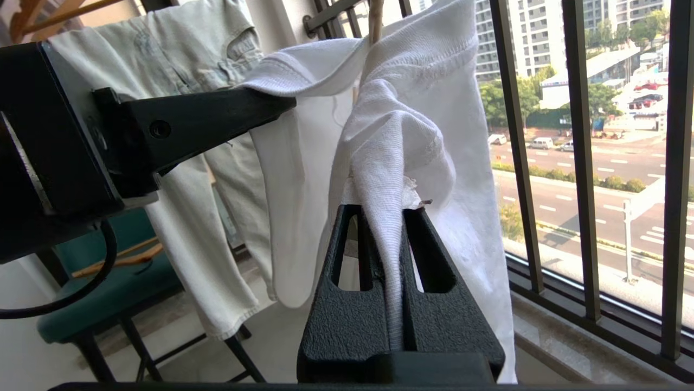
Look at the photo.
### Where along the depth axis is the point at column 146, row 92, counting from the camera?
The camera is 80.6 centimeters from the point at column 146, row 92.

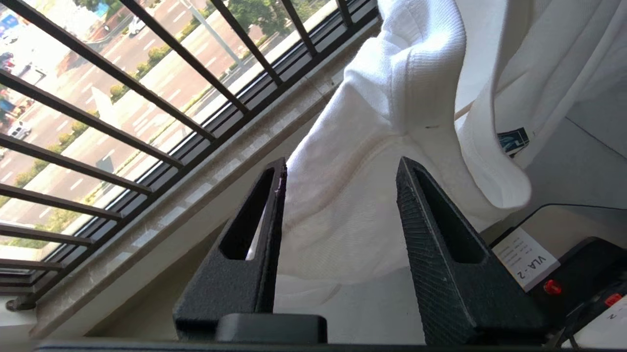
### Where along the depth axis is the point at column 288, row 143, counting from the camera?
The camera is 89.2 centimeters from the point at column 288, row 143.

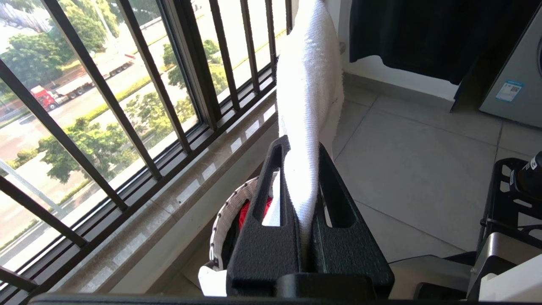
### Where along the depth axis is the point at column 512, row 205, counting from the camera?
The camera is 54.6 centimeters from the point at column 512, row 205.

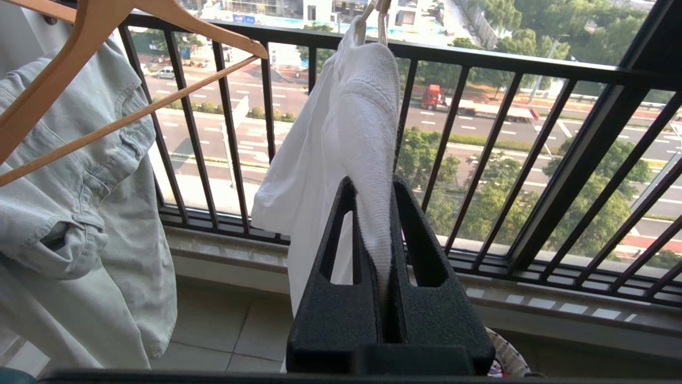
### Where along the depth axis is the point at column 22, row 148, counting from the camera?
The camera is 42.5 centimeters from the point at column 22, row 148.

